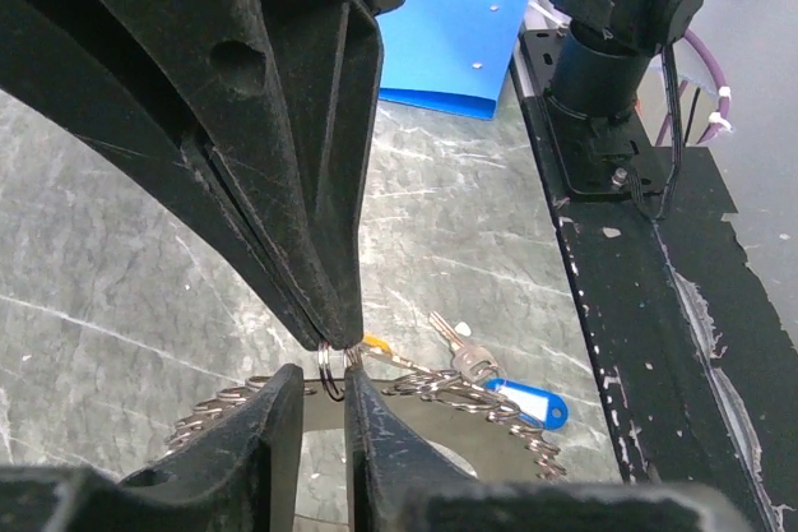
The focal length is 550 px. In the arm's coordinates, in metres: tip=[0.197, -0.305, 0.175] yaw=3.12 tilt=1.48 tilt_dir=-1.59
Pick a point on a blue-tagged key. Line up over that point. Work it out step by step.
Blue-tagged key: at (543, 408)
Going straight down, the gripper lands at: (322, 374)
Gap right in the picture ≈ 0.104 m
Gap up in the picture ≈ 0.057 m, after correcting for the viewing angle (in raw pixels, the point is below the landing spot)
Picture right, in the arm's axes = (cos(yaw), sin(yaw)) = (cos(3.12), sin(3.12)) = (-1.000, 0.022)
Picture up, in the arm's axes = (-sin(yaw), cos(yaw)) = (-0.022, -1.000)
Move = gap right × picture right + gap up × picture up = 0.104 × (-1.000, 0.022) + 0.057 × (-0.022, -1.000) = (-0.105, -0.055) m
Goal = tip + move = (0.197, -0.305) + (-0.105, -0.055) = (0.092, -0.360) m
Distance to move = √((-0.105)² + (-0.055)²) = 0.119 m
Already lined up (within 0.02 m)? 0.119 ≥ 0.02, so no
